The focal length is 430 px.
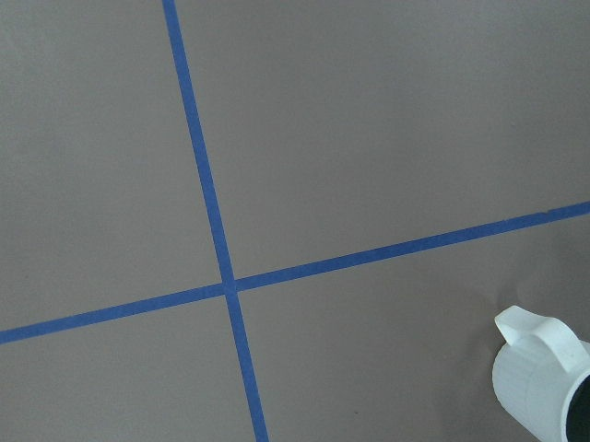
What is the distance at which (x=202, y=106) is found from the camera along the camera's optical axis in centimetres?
34.8

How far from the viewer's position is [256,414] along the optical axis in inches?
13.58

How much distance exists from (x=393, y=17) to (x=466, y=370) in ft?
0.967

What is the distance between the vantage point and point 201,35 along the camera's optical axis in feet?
1.144

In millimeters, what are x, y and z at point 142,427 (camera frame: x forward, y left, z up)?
(343, 122, -164)

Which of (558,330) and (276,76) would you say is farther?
(276,76)

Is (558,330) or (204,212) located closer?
(558,330)

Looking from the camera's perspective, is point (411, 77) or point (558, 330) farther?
point (411, 77)

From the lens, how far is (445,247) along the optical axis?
0.350 metres

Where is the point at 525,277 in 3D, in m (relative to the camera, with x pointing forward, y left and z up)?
(0.351, -0.189, -0.044)

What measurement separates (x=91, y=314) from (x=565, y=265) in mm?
387

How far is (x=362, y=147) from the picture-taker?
1.148 ft

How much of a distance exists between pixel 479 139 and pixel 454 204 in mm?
58

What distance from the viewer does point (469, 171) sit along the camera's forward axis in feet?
1.153

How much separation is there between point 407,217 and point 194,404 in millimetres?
229

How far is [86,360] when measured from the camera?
1.124ft

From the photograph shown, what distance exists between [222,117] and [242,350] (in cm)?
18.9

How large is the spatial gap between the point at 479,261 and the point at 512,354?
0.075 metres

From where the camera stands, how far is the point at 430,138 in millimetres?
351

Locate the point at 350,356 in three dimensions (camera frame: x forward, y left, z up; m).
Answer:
(0.347, -0.045, -0.108)

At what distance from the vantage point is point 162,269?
1.132 ft
